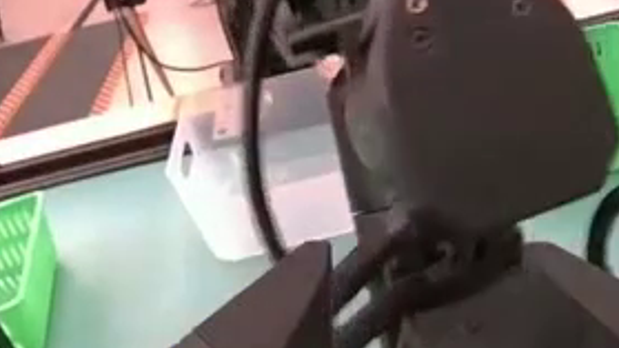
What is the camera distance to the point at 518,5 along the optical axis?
0.559 feet

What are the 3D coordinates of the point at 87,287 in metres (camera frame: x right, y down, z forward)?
(-0.169, 0.087, 0.571)

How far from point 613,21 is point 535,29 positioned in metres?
0.497

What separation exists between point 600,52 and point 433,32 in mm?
514

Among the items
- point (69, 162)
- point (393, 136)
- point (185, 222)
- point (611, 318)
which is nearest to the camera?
point (611, 318)

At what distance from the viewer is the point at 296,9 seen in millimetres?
243

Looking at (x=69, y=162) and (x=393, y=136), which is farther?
(x=69, y=162)

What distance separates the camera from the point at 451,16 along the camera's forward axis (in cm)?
17.1

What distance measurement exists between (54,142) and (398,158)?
710mm

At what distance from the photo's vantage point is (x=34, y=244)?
21.38 inches

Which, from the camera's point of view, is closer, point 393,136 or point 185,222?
point 393,136

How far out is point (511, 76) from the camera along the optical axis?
6.60 inches

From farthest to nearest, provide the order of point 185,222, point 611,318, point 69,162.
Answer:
point 69,162 → point 185,222 → point 611,318

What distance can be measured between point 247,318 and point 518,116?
0.354ft

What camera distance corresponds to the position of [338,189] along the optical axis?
0.520m

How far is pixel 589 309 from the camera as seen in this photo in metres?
0.079

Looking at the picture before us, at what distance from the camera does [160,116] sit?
0.797 metres

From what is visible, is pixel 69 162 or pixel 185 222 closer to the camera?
pixel 185 222

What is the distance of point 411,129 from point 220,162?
0.487 metres

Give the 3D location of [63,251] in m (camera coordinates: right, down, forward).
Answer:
(-0.205, 0.065, 0.624)

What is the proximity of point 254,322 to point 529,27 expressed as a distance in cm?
12.0

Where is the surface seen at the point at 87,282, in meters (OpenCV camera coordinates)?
(-0.171, 0.084, 0.577)

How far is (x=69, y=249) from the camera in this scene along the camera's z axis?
24.48 inches
